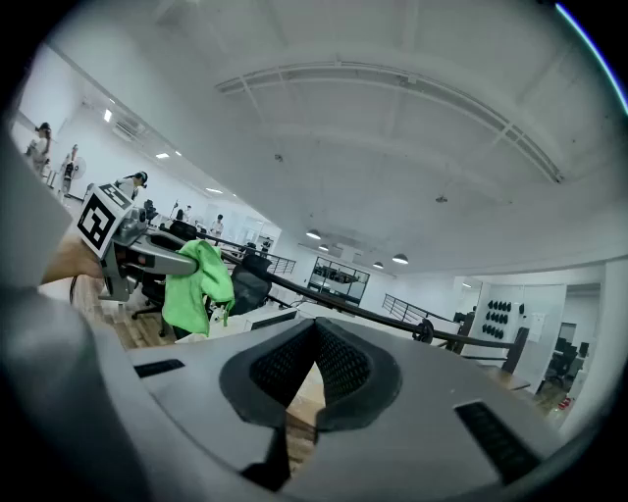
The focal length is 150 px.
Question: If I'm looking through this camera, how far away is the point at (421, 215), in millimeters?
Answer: 3735 millimeters

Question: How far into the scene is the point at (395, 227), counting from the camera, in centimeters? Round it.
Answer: 496 centimeters

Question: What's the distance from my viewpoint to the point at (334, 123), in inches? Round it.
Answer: 87 inches

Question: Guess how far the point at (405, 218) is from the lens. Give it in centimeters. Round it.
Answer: 424 centimeters

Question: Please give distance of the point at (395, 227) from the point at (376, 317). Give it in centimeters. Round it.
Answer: 456 centimeters

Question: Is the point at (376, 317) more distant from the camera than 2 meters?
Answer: No

